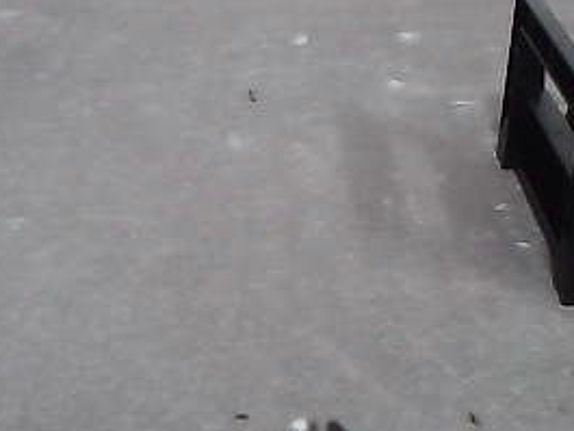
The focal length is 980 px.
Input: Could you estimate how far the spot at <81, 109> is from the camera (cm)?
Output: The spot at <81, 109> sits about 50.6 centimetres away.
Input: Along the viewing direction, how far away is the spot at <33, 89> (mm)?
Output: Estimated at 528 millimetres.
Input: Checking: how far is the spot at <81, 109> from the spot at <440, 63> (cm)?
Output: They're about 20.0 centimetres apart.
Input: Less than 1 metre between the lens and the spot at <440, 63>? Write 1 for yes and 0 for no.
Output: 1
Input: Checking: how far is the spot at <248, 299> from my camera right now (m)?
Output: About 0.361 metres.
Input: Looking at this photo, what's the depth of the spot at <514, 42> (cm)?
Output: 42.6 centimetres, roughly.
